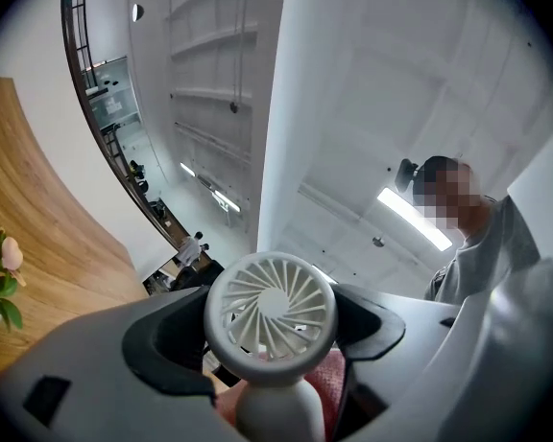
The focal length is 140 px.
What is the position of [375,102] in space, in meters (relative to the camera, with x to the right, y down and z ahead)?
(1.481, -1.710, 1.527)

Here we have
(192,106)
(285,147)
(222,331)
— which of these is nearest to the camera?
(222,331)

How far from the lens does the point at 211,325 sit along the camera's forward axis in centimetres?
7.3

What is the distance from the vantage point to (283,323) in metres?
0.083

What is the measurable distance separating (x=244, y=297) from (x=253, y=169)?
67.51 inches

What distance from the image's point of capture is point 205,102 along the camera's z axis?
3070mm

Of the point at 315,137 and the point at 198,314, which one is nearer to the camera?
the point at 198,314

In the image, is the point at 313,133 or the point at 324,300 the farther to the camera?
the point at 313,133

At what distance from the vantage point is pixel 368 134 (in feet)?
6.194

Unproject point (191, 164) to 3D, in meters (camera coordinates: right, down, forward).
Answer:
(-3.598, -2.410, 5.340)

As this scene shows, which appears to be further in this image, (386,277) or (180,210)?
(180,210)

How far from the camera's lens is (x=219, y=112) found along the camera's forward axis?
3070 millimetres

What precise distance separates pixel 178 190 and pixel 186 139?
6.986 feet

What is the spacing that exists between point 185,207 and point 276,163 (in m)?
4.779

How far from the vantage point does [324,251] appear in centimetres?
390.6

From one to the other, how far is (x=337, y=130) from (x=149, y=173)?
6.814m

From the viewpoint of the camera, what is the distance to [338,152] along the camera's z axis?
2.357m

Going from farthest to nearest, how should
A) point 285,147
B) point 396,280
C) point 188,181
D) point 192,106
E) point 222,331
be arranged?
point 188,181 > point 192,106 > point 396,280 > point 285,147 > point 222,331

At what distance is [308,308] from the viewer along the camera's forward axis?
0.093 meters

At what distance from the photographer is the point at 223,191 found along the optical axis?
485.2cm

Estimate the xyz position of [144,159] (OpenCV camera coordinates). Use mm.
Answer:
(-5117, -2379, 4117)

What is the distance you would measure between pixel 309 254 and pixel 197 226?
12.865 ft

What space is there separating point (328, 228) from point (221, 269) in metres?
2.928
